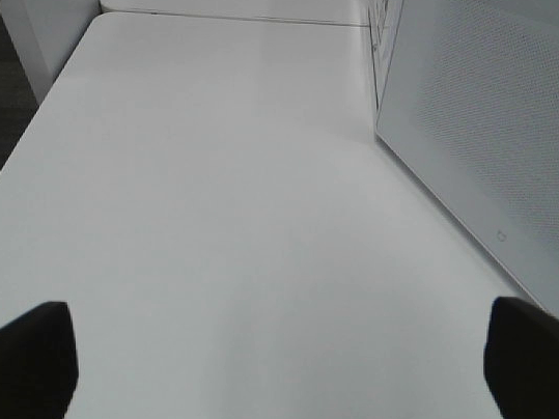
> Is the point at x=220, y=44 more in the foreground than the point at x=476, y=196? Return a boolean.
False
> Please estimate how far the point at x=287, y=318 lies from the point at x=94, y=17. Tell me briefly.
roughly 20.3 inches
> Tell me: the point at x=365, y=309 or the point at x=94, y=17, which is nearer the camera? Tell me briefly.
The point at x=365, y=309, by the look of it.
